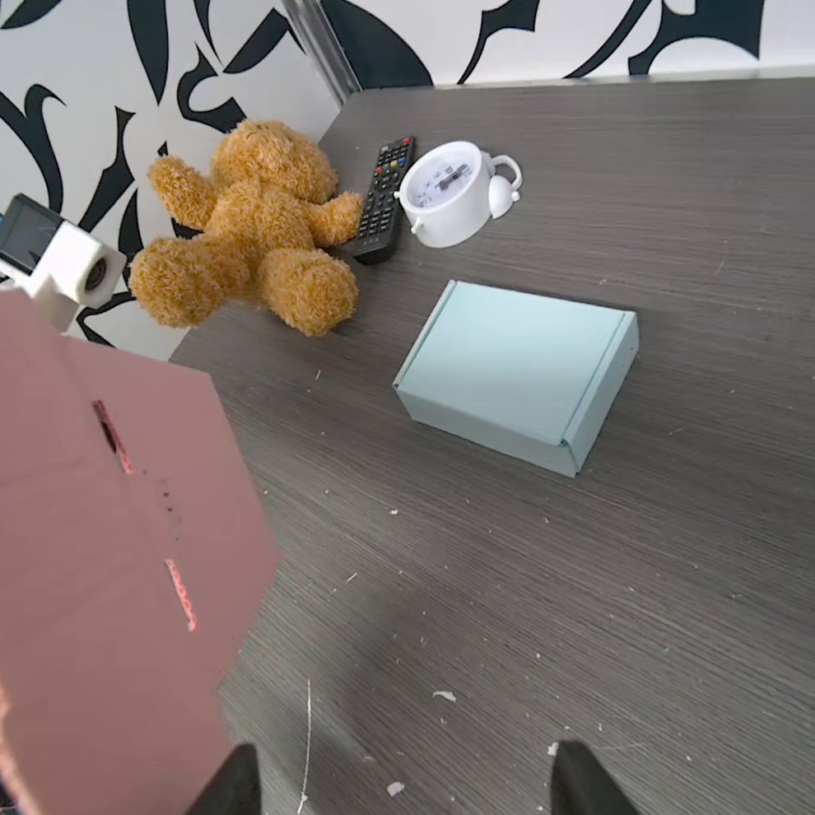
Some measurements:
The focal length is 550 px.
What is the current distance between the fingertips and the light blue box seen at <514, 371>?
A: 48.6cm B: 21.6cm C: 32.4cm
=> C
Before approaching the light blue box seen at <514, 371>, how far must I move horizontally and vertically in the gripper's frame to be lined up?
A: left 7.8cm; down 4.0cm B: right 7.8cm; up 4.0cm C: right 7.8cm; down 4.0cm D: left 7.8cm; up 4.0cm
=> C
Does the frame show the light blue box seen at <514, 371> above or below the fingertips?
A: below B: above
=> B
